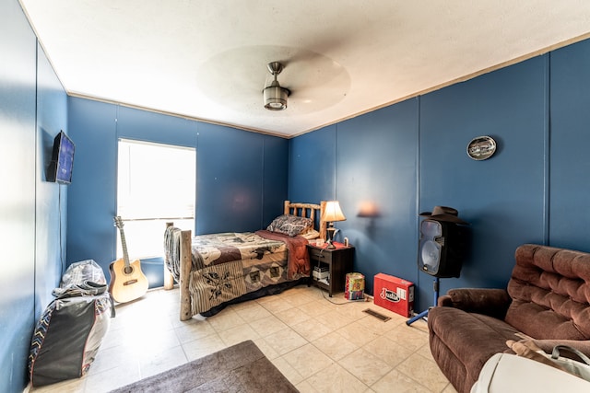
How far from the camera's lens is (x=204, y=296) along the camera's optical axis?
2682mm

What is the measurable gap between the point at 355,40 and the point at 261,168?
3042 mm

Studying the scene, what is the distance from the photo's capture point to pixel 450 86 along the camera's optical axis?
2574 mm

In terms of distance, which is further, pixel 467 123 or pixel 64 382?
pixel 467 123

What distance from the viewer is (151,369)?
6.22 ft

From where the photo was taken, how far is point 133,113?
3379mm

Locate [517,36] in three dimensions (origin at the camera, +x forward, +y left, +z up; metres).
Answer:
(1.84, -1.72, 1.24)

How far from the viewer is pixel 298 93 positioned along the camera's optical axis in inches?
102

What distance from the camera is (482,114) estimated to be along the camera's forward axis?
235cm

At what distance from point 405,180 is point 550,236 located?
1.36 m

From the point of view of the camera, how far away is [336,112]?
3.54 metres

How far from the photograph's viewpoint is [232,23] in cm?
171

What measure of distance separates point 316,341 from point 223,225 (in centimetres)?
255

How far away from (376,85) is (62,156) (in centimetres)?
320

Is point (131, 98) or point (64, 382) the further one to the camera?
point (131, 98)

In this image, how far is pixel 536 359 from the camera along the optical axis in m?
1.05

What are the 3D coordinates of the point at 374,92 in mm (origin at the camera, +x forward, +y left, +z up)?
(2842, -950, 1242)

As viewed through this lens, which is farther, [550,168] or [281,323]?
[281,323]

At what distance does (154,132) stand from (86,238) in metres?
1.69

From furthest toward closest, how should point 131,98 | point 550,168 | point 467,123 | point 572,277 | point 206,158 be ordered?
point 206,158 → point 131,98 → point 467,123 → point 550,168 → point 572,277

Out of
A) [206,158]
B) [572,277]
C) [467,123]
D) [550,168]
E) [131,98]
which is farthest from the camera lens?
[206,158]

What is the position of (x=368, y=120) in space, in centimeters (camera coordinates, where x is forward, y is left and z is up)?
(342, -105, 110)

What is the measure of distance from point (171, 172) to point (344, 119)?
2.84 metres
